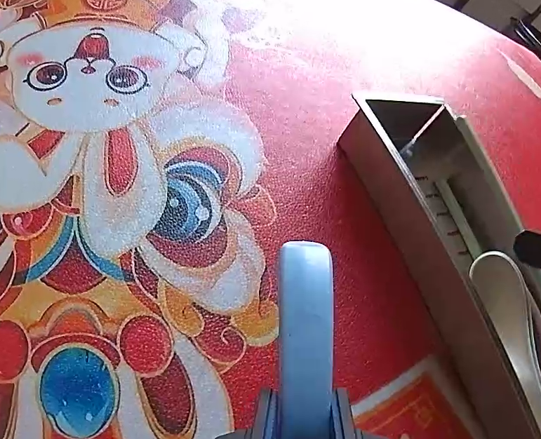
From the camera, how far is point 462,206?
Answer: 303 mm
Tell me the distance from the viewpoint to point 255,274.
Answer: 216 mm
In terms of distance to the camera, which is greater: point 513,87 or point 384,386?
Answer: point 513,87
From this vantage point, how far off is point 27,333?
Answer: 161 mm
Compute the depth of point 432,100 in camera coordinates.
Answer: 301 mm
Say the depth of point 239,130.
Answer: 267 mm
